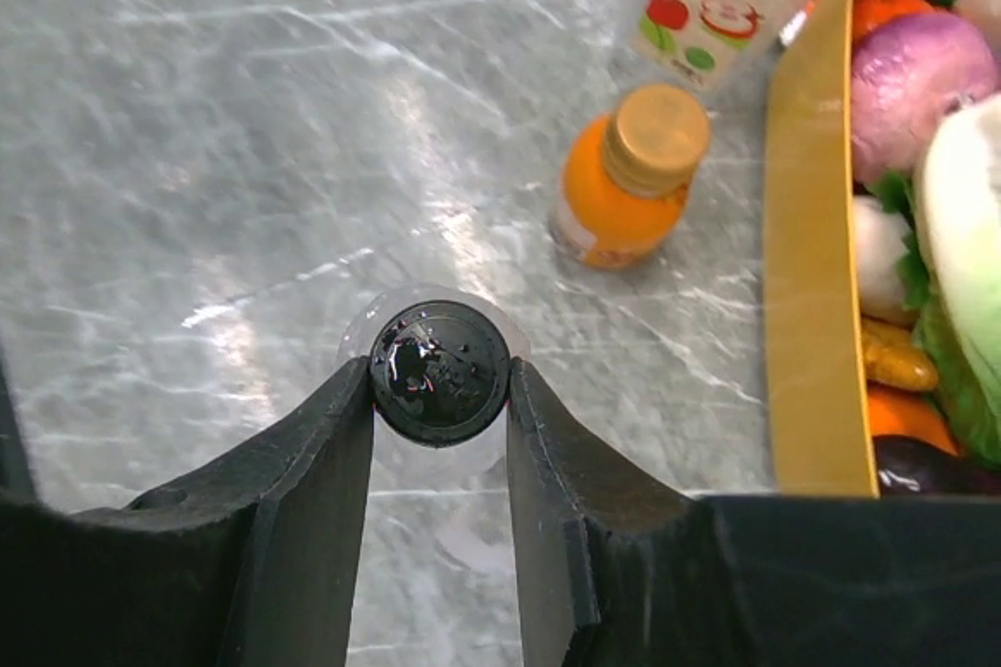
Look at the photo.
If the two were slid sideways, each keeping its distance from the camera, until they overlapped in the picture, which of the black cap seen at (440, 357) or the bottle seen at (634, 159) would be partly hidden? Answer in JSON. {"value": "the bottle"}
Which side of the black cap seen at (440, 357), right or left from the camera's view, is farther from the bottle seen at (634, 159) for a hand to reach in? Answer in JSON. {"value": "left"}
If pixels are streamed from the bottom row upward, does the bottle seen at (634, 159) arrive before the black cap seen at (440, 357)? Answer in JSON. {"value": "no"}
If a printer prints this photo starting from its top edge, which of the bottle seen at (634, 159) or the black cap seen at (440, 357) gets printed first? Answer in JSON. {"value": "the bottle"}
If the arm must grab whichever item is horizontally nearer the left edge of the image, which does it take, the black cap seen at (440, 357) or the bottle seen at (634, 159)? Answer in JSON. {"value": "the black cap"}
